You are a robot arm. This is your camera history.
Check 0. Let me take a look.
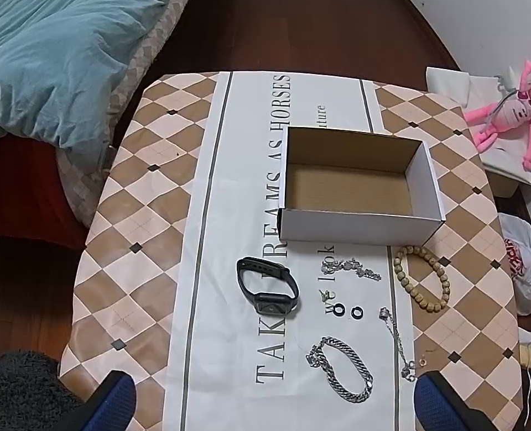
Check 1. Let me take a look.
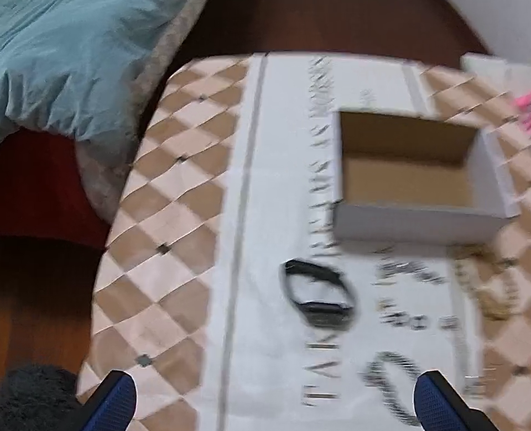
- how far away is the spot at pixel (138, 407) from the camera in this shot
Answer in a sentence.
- From the look of it, the spot at pixel (138, 407) is 27.1 cm from the camera.
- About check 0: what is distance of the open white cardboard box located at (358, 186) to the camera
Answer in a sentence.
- The open white cardboard box located at (358, 186) appears at a camera distance of 43.5 cm.
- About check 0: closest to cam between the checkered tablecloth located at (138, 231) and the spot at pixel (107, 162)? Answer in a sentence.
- When the checkered tablecloth located at (138, 231) and the spot at pixel (107, 162) are compared by distance to the camera, the closer is the checkered tablecloth located at (138, 231).
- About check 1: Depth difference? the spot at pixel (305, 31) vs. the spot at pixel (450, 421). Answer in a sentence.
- The distance from the camera to the spot at pixel (305, 31) minus the distance to the spot at pixel (450, 421) comes out to 126.4 cm.
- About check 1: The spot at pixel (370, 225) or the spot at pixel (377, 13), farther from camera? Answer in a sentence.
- When the spot at pixel (370, 225) and the spot at pixel (377, 13) are compared by camera distance, the farther is the spot at pixel (377, 13).
